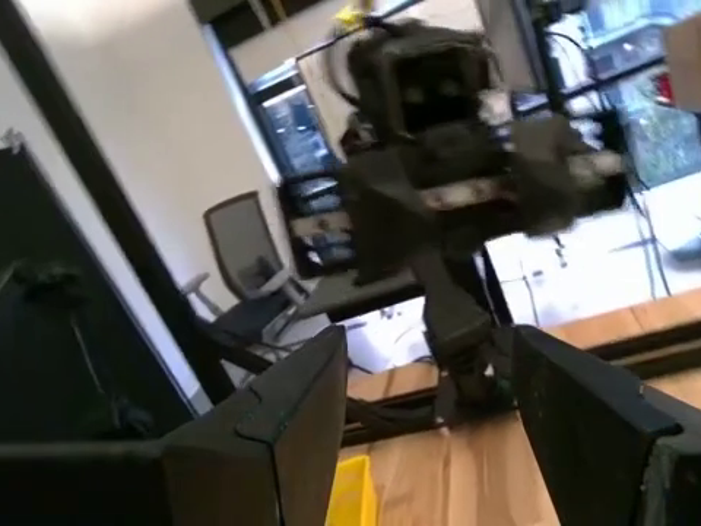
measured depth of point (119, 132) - 3.2 meters.
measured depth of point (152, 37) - 3.4 meters.
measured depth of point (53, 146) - 2.5 meters.
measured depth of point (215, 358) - 0.7 meters.
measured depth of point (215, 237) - 2.8 meters.
